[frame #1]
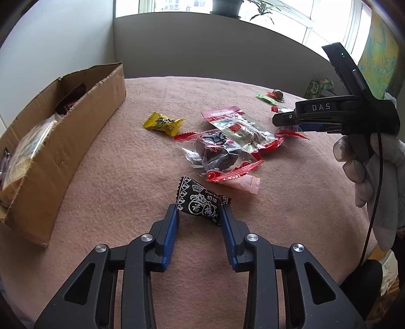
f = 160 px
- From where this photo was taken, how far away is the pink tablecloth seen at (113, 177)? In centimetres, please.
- 13.2 cm.
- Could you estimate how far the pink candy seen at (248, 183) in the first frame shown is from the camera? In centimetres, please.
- 13.6 cm.
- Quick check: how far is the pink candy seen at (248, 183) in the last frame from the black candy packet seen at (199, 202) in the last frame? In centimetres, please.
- 5.1 cm.
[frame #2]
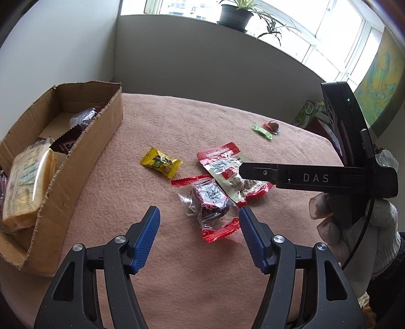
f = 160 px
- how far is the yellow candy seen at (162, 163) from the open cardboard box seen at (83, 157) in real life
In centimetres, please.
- 9.3 cm.
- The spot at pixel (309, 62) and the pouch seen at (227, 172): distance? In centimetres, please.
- 188.3 cm.
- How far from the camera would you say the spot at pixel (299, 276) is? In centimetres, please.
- 13.8 cm.
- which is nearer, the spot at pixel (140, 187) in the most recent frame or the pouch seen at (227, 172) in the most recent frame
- The spot at pixel (140, 187) in the most recent frame.
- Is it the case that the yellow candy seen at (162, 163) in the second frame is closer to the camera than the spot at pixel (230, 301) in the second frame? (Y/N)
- N.
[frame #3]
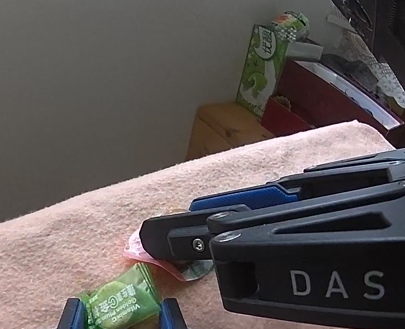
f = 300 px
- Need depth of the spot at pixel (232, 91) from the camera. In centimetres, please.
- 83.7 cm.
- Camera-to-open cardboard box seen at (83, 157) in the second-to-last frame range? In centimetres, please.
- 12.8 cm.
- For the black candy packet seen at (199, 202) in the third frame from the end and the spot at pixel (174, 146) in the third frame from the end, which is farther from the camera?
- The spot at pixel (174, 146) in the third frame from the end.
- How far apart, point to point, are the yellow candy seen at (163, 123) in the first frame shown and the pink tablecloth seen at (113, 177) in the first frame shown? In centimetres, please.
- 8.5 cm.
